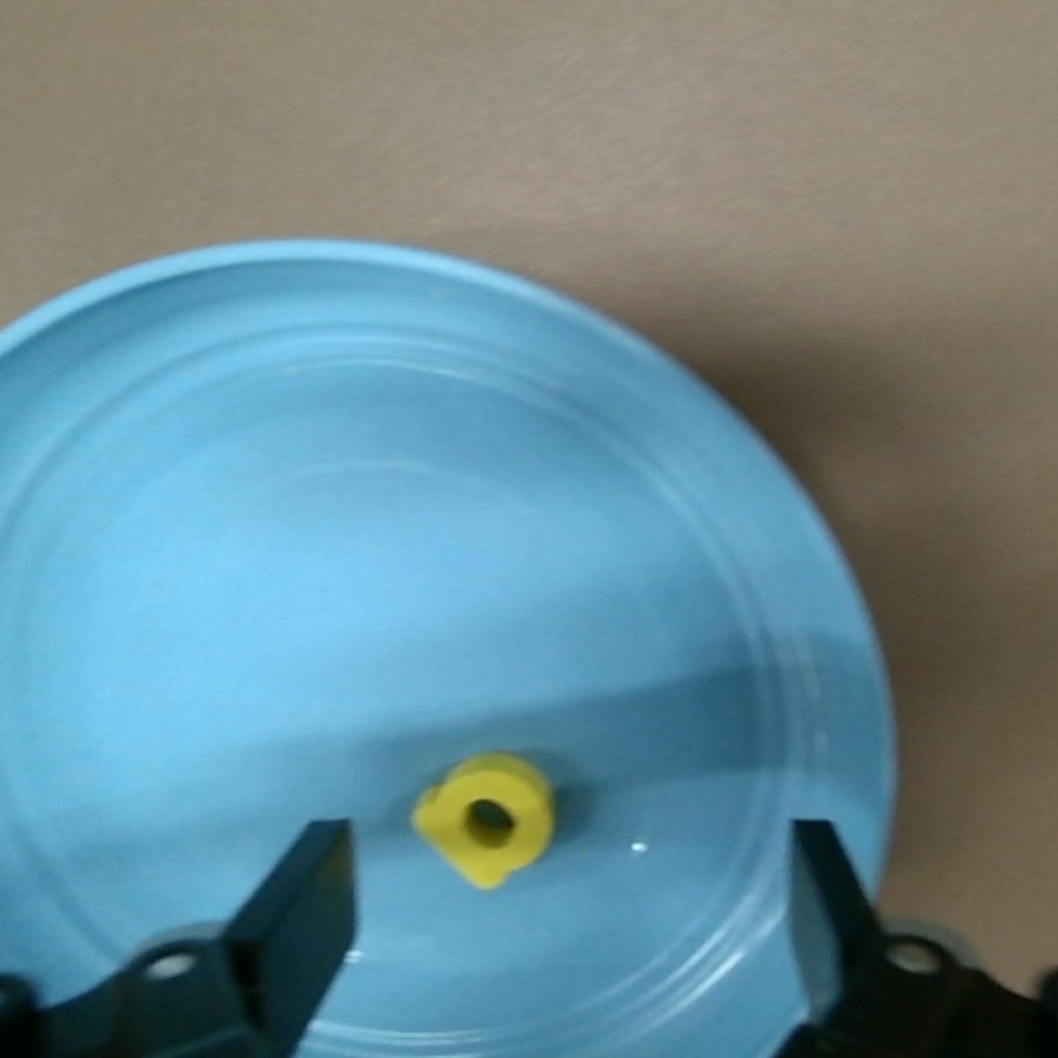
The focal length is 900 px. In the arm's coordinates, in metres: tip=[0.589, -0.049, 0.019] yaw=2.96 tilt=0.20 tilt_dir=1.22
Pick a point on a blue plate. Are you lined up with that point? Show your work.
Blue plate: at (137, 550)
Going straight down, the gripper lands at: (581, 786)
Error right in the image ≈ -0.086 m
Error up in the image ≈ 0.051 m
Image right, in the arm's axes = (cos(yaw), sin(yaw)) = (cos(2.96), sin(2.96)) = (-0.984, 0.181)
Image up, in the arm's axes = (-sin(yaw), cos(yaw)) = (-0.181, -0.984)
Move = error right × image right + error up × image up = -0.086 × (-0.984, 0.181) + 0.051 × (-0.181, -0.984) = (0.075, -0.066) m
New position = tip + move = (0.589, -0.049) + (0.075, -0.066) = (0.664, -0.115) m
Length of the move = √(0.075² + (-0.066)²) = 0.100 m
Lined up (within 0.02 m)? 0.100 ≥ 0.02, so no
